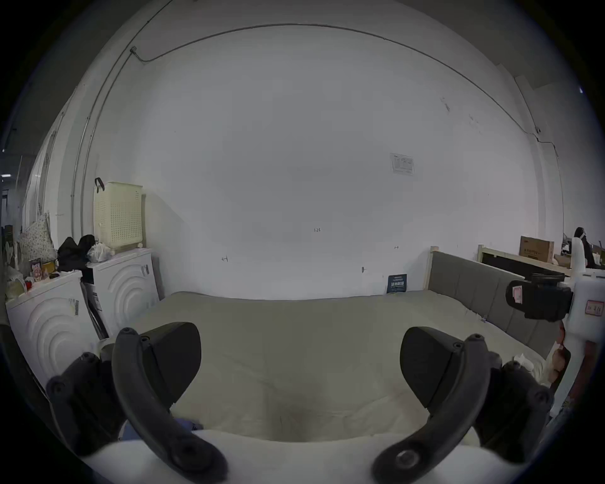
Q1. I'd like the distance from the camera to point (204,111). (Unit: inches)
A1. 40.3 in from the camera.

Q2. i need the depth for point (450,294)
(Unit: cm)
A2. About 92.1 cm from the camera.

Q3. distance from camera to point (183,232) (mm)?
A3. About 1139 mm from the camera.

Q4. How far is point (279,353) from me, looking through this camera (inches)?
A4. The camera is 24.7 in from point (279,353).

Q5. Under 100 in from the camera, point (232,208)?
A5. yes

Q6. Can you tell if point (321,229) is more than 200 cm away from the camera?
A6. no

